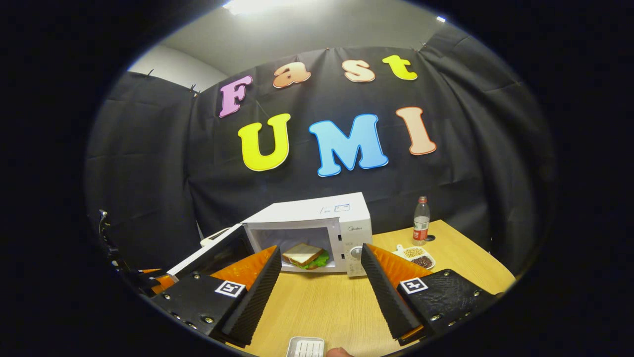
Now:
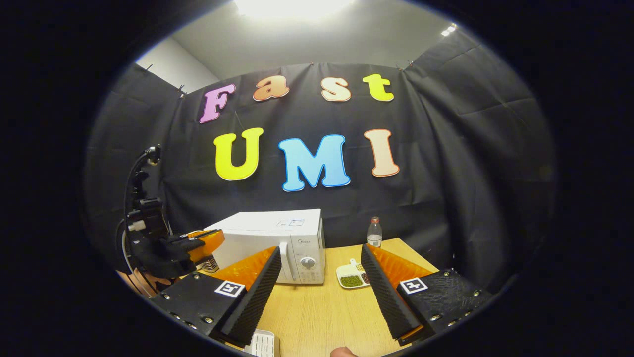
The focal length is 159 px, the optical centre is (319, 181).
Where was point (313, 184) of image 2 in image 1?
[350, 167]
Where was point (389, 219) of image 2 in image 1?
[431, 199]
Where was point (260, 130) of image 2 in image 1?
[287, 115]
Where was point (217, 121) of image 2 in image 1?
[238, 113]
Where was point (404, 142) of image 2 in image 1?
[437, 119]
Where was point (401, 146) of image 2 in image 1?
[435, 123]
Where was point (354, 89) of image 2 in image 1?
[376, 70]
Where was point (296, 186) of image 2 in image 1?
[332, 170]
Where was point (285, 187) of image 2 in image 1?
[320, 172]
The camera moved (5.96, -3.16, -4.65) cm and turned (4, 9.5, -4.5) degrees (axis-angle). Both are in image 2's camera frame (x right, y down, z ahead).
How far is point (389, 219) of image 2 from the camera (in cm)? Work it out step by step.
In image 1: (431, 199)
Lens distortion: too large to triangulate
Estimated depth ≈ 78.3 cm
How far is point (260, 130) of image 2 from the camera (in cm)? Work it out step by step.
In image 1: (287, 115)
Lens distortion: too large to triangulate
Estimated depth ≈ 81.7 cm
